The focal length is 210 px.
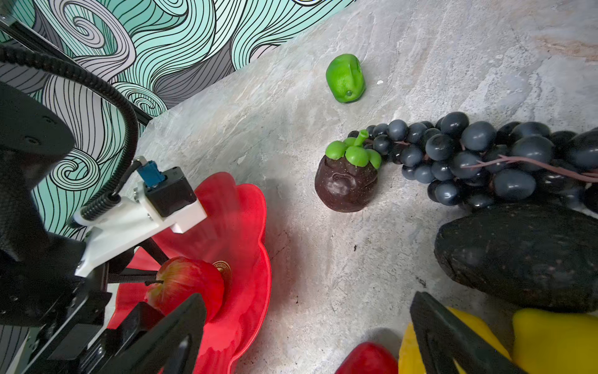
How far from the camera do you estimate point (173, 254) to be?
30.5 centimetres

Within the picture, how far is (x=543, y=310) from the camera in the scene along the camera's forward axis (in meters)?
0.107

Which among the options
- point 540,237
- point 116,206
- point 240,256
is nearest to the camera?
point 540,237

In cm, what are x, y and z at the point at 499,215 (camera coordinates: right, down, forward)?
(11.1, 1.7, 12.2)

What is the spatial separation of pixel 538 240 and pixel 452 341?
0.081 m

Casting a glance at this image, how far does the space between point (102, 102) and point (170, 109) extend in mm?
224

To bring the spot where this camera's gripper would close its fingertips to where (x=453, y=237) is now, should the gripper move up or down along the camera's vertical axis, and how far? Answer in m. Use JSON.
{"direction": "up", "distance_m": 0.019}

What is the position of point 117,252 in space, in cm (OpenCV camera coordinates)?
(-15.1, 5.1, 16.6)

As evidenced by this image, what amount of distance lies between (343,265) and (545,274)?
132mm

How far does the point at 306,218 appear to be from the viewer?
9.67 inches

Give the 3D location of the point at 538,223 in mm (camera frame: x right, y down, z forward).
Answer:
(120, 19, 109)

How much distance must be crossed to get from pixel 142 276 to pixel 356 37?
0.449 m

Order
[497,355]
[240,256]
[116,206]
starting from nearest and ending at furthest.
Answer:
1. [497,355]
2. [116,206]
3. [240,256]

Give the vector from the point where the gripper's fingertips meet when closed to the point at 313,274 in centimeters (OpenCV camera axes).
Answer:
(0.7, 3.4, 11.7)

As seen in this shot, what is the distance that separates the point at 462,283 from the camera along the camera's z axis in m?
0.131

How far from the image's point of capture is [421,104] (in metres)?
0.240

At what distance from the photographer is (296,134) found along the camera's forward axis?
0.325 m

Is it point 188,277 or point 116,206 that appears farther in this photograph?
point 188,277

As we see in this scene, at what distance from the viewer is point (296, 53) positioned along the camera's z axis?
44.3cm

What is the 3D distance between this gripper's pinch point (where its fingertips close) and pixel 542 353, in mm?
111

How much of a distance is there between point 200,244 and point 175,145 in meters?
0.344

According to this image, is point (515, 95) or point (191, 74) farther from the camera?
point (191, 74)

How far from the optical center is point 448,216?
0.178m

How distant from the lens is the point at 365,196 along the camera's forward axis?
0.188 meters

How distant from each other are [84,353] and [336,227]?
8.27 inches

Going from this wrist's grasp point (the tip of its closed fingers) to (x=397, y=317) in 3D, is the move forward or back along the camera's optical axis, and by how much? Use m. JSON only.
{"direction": "forward", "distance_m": 0.069}

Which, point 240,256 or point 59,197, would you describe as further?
point 59,197
